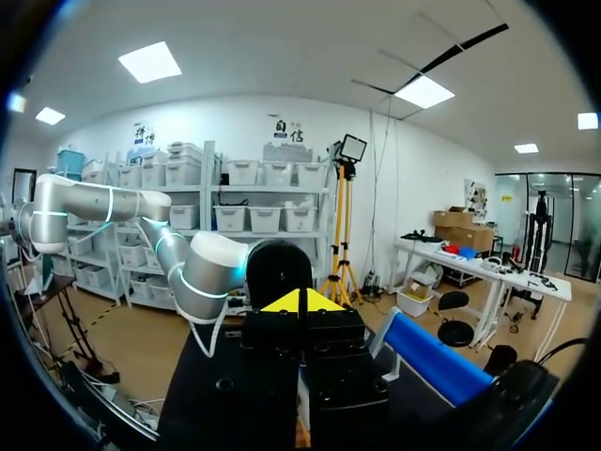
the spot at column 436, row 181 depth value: 2884 millimeters
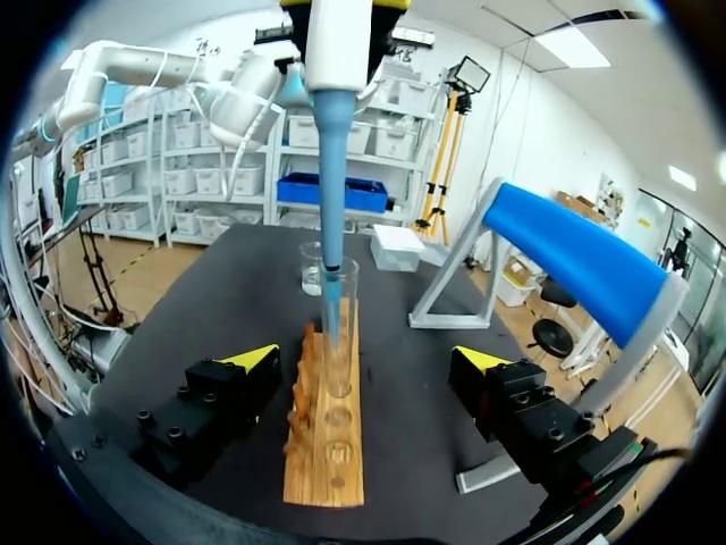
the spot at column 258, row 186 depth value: 1797 millimeters
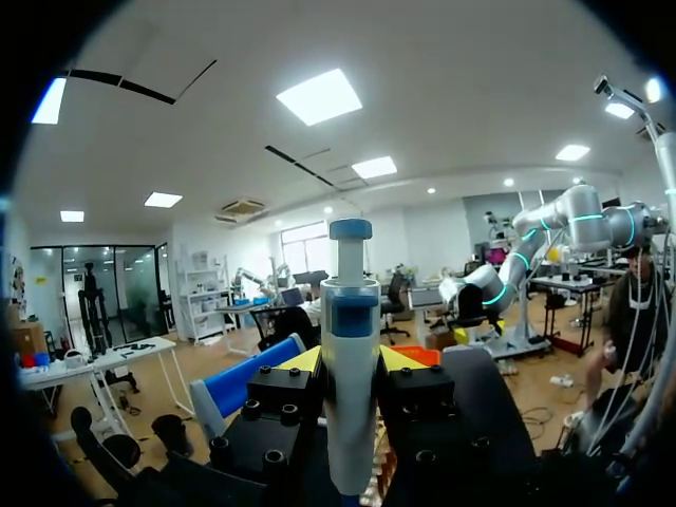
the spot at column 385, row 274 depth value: 5108 millimeters
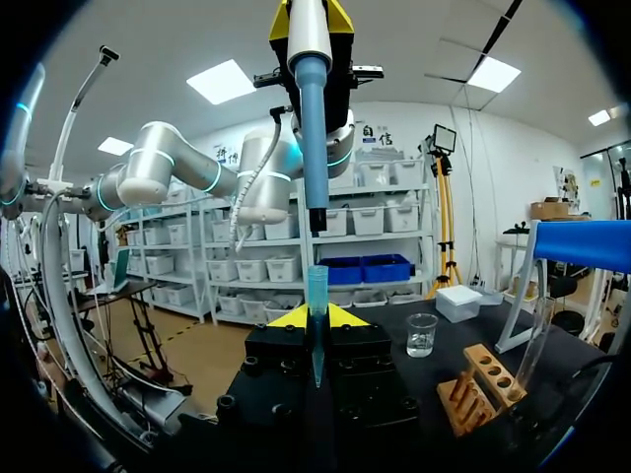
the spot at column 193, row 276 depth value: 2044 millimeters
